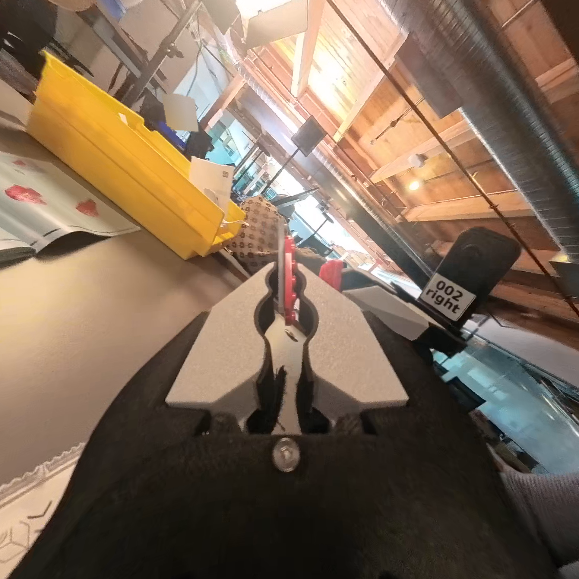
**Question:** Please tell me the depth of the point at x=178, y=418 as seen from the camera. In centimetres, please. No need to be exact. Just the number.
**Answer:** 6

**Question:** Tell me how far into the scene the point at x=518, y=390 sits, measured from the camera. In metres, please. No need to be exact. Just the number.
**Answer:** 4.65

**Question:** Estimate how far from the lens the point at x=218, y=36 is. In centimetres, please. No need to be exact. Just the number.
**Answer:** 441

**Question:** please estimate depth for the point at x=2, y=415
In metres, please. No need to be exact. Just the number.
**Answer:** 0.10

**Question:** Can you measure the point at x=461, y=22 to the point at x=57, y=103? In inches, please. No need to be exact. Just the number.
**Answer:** 99

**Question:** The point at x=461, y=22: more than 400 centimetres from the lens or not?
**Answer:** no

